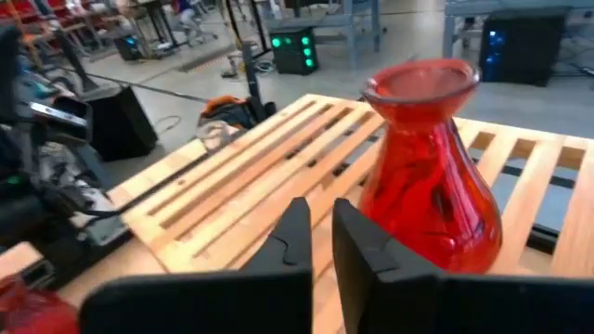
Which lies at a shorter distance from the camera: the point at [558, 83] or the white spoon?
not found
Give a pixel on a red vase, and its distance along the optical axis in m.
[429, 167], 0.13 metres
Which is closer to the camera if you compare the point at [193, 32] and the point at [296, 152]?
the point at [296, 152]
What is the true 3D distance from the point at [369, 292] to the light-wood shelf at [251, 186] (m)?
around 0.20 metres
